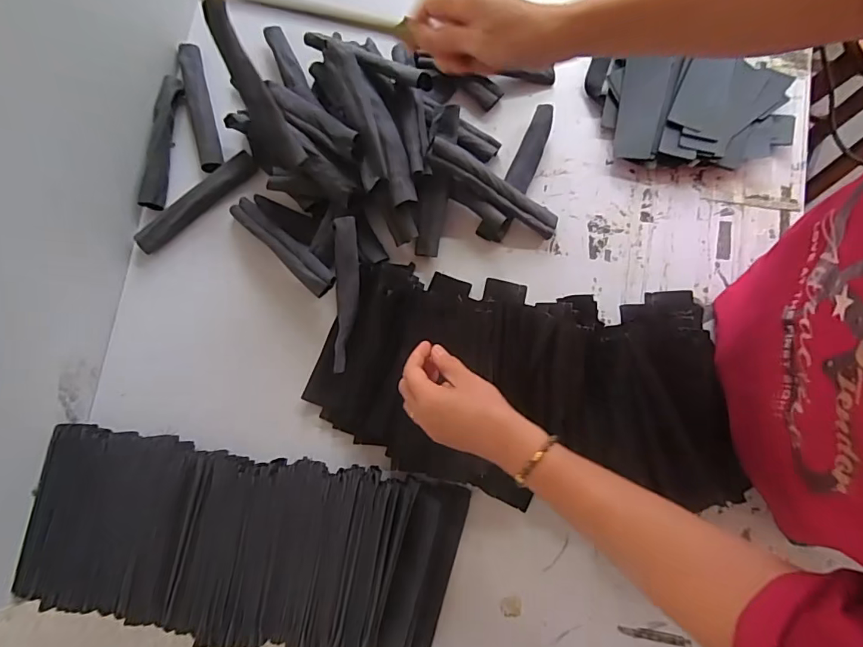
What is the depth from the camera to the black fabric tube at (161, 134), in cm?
63.7
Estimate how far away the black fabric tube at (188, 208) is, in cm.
63.5
